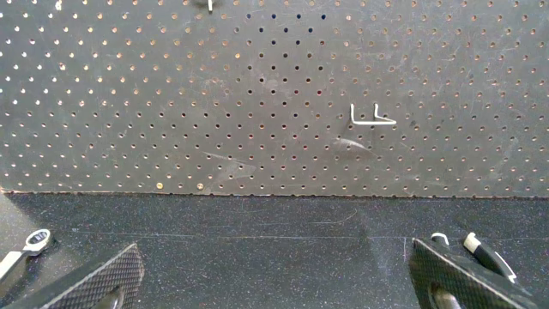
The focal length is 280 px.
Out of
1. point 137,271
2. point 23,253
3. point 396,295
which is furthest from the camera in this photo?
point 23,253

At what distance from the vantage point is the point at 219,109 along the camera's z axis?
32.1 centimetres

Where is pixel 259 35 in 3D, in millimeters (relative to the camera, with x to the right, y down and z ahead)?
(-10, -127, 294)

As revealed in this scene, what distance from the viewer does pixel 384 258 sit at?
0.275m

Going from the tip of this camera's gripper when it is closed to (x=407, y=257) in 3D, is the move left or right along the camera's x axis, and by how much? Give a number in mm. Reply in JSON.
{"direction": "right", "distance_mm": 138}

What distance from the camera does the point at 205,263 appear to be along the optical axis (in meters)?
0.270

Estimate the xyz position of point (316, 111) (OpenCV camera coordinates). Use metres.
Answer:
(0.055, -0.051, 0.321)

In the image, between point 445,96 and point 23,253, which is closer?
point 23,253

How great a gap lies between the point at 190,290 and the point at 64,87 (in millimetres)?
264

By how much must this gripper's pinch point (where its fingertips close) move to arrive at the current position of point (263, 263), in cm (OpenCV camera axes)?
(-0.5, 7.0, 17.4)

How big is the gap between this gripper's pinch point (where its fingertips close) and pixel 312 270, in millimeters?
188

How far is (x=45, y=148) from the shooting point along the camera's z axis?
0.339 m

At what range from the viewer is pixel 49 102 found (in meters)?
0.320

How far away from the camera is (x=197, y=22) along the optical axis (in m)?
0.290

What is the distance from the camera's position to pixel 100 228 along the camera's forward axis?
30.8 cm

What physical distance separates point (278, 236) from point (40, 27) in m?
0.337

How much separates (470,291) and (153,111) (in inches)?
12.81

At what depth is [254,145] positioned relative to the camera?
0.335 meters

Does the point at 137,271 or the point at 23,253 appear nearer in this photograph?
the point at 137,271

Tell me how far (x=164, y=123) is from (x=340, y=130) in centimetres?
20.7

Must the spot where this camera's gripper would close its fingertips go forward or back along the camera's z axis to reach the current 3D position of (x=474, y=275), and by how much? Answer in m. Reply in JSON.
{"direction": "back", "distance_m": 0.029}

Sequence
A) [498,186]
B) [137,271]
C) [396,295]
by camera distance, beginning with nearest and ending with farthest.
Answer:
[137,271]
[396,295]
[498,186]

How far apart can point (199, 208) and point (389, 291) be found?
0.221 meters

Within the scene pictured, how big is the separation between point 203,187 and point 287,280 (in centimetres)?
16.0

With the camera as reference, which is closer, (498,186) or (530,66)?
(530,66)

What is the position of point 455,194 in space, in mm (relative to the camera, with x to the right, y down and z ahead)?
(240, 50, 353)

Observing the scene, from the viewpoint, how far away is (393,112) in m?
0.320
